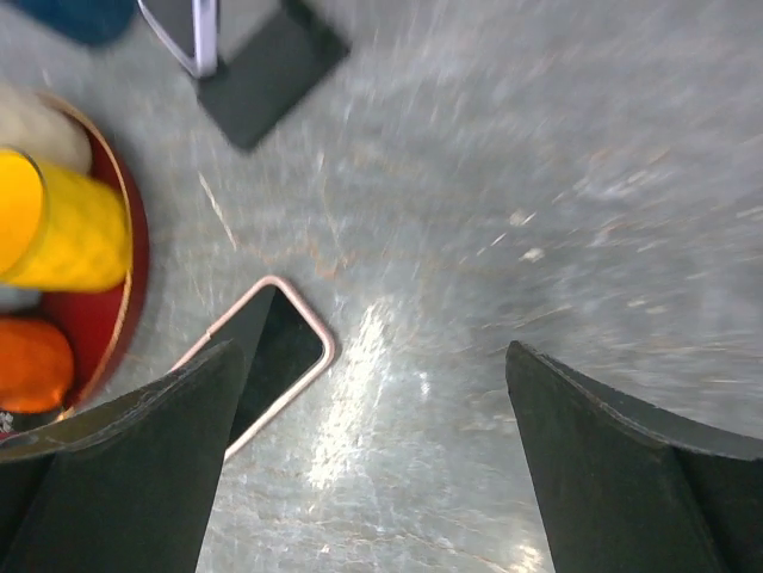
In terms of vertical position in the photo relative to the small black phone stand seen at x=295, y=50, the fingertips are further down.
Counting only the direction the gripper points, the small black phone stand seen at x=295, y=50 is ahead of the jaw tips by 27.2 centimeters.
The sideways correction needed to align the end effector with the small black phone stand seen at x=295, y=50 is 5.8 centimeters to the left.
